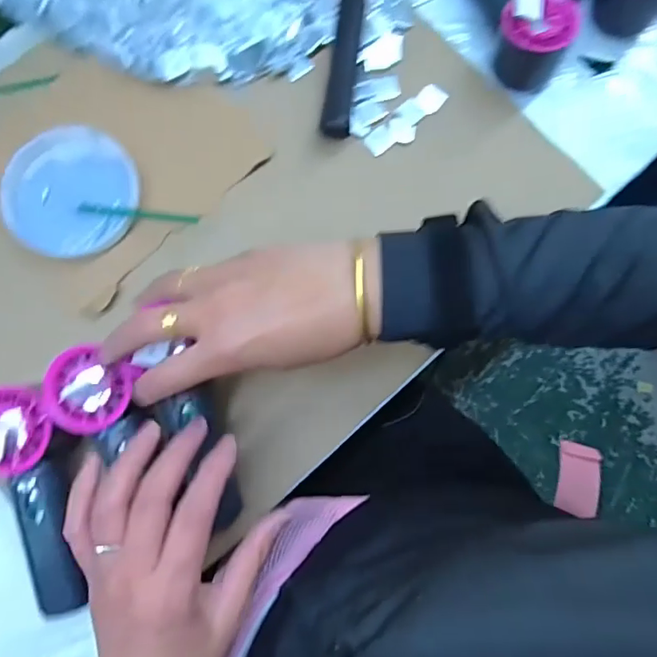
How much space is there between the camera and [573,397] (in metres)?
1.14

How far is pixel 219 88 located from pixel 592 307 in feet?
1.11

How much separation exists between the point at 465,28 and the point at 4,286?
44.9 centimetres

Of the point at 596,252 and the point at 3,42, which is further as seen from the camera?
the point at 3,42

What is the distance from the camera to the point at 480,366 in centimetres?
112.8

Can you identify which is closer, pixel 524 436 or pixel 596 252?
pixel 596 252

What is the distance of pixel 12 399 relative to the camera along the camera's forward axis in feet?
1.16

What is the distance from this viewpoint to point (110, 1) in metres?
0.40

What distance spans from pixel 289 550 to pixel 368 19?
44.1cm

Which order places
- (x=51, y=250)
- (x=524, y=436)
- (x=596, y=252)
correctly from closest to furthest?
(x=596, y=252)
(x=51, y=250)
(x=524, y=436)

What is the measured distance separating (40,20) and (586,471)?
57.7 cm

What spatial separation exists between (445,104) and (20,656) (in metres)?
0.53

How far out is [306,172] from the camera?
0.42m

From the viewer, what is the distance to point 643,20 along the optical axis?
16.73 inches

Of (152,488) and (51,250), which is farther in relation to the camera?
(51,250)

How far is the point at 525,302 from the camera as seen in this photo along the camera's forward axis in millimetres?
273

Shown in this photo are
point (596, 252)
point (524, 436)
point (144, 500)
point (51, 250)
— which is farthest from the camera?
point (524, 436)

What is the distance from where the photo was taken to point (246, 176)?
1.366ft

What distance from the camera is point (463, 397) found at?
1126 mm

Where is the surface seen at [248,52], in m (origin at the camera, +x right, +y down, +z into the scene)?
(-0.065, -0.227, 0.417)

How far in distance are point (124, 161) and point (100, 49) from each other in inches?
3.86

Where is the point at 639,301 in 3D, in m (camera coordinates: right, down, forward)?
(0.157, -0.014, 0.261)

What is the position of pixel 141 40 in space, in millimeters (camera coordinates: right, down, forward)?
(-151, -234, 411)
